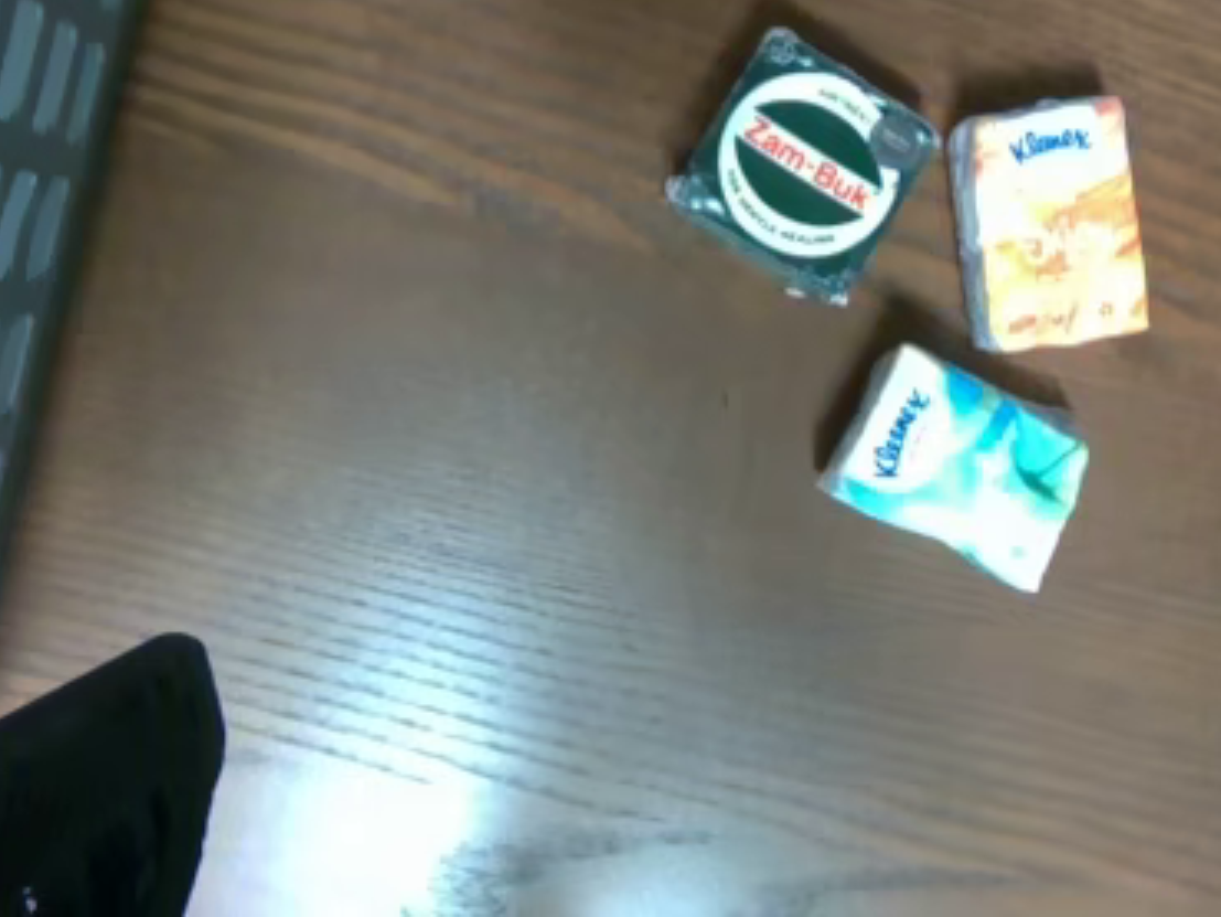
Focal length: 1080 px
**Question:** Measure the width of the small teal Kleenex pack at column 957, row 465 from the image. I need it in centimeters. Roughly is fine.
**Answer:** 5 centimeters

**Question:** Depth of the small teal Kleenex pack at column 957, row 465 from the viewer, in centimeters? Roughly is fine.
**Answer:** 32 centimeters

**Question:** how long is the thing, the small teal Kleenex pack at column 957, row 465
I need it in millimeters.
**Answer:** 73 millimeters

